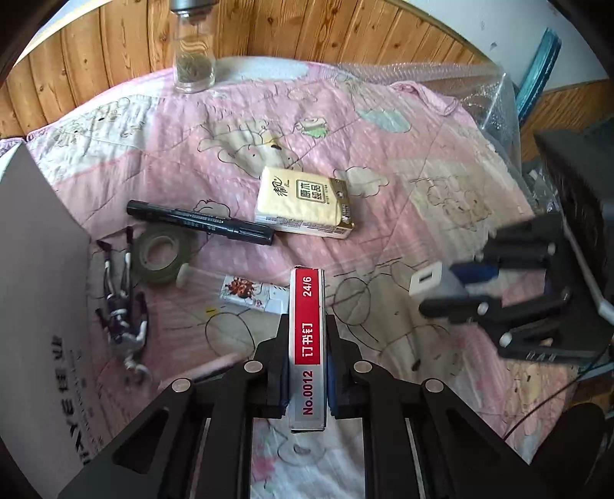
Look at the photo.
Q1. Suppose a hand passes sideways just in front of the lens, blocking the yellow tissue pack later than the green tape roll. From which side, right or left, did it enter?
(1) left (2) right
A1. 1

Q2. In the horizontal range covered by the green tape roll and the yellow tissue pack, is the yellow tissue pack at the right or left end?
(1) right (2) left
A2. 1

